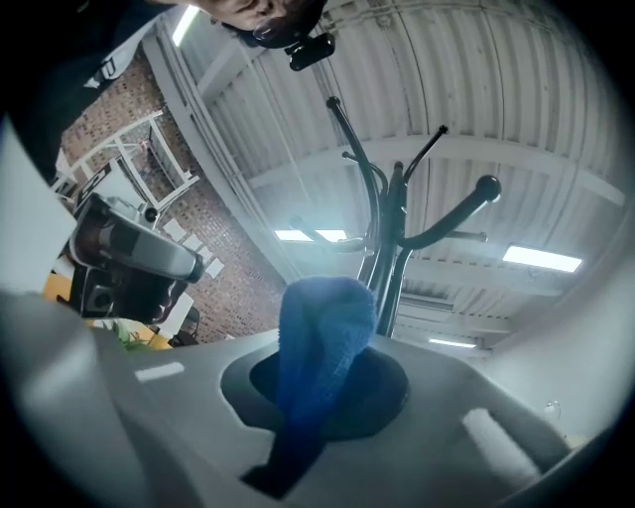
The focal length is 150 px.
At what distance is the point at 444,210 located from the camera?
1.361m

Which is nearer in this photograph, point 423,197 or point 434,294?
point 423,197

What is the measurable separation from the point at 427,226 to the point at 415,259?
62.2 centimetres

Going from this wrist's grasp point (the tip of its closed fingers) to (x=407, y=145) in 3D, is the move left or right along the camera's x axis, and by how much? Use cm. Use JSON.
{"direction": "right", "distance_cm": 73.0}

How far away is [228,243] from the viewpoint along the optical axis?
2.316 m

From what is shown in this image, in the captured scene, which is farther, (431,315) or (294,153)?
(431,315)

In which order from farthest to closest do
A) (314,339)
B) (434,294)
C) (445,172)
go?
(434,294), (445,172), (314,339)

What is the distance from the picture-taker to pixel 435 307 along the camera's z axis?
2.139 meters

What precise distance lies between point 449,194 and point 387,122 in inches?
37.79

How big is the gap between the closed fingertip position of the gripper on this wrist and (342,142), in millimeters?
1748

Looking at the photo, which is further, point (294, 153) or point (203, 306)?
point (203, 306)

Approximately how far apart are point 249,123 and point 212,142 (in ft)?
1.854

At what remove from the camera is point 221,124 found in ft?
5.353

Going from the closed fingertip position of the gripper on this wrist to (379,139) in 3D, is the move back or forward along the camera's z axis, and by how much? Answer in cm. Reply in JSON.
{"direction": "forward", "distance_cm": 109.3}

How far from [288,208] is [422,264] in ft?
7.308

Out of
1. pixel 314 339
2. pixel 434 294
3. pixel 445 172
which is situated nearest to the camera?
pixel 314 339

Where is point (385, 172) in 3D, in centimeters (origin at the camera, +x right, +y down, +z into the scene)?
(69.1, -82.8, 139.7)

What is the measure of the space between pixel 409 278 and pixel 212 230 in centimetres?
306.6

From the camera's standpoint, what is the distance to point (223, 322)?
229.4cm

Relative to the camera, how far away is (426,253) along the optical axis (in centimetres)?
184.9

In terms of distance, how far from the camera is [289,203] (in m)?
2.252

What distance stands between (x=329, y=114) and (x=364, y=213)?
121.9 centimetres

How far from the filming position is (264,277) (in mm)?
3043

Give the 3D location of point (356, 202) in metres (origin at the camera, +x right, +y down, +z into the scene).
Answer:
(0.471, -0.611, 1.826)

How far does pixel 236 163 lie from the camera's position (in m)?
2.094

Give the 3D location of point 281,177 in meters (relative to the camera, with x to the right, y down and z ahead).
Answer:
(-0.497, -0.963, 1.809)

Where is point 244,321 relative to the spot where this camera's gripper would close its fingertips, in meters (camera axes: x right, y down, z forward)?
(-1.497, 1.373, 2.565)
